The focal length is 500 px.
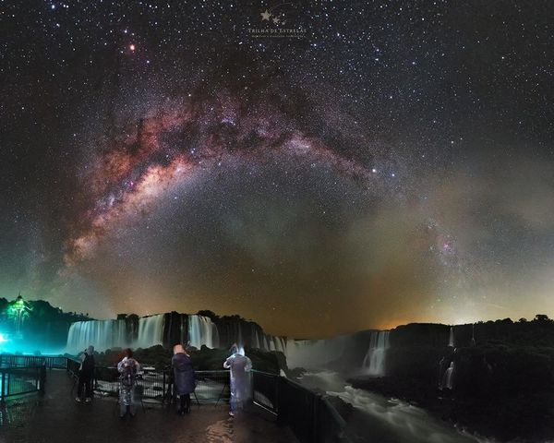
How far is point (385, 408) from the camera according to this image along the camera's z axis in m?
58.8

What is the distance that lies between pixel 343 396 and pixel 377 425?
19.6 m

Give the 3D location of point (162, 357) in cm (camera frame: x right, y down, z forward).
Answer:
(-1147, 1359, 4984)

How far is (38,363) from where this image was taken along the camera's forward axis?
31641mm

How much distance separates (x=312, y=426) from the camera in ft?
31.9

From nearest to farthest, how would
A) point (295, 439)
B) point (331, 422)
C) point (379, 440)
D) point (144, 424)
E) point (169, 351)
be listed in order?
point (331, 422), point (295, 439), point (144, 424), point (379, 440), point (169, 351)

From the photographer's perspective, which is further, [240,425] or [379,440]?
[379,440]

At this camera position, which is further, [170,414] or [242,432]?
[170,414]

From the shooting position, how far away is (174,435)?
1164 centimetres

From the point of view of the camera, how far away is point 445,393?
69812 millimetres

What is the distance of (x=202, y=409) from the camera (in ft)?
52.9

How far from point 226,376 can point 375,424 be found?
106 ft

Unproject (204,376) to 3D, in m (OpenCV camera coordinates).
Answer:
(-3.32, 7.08, 22.88)

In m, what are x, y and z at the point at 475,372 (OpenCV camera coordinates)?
(27.45, 20.83, 68.94)

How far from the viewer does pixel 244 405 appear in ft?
52.6

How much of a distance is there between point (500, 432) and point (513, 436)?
1.18m

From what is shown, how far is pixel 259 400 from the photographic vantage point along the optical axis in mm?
16234

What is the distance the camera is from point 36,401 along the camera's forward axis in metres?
17.5

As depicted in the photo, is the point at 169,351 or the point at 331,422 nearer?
the point at 331,422

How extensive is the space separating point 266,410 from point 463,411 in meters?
50.3

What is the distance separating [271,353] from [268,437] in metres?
54.7

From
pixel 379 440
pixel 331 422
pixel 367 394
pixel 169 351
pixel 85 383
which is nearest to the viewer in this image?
pixel 331 422

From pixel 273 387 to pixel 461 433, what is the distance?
43.1 metres
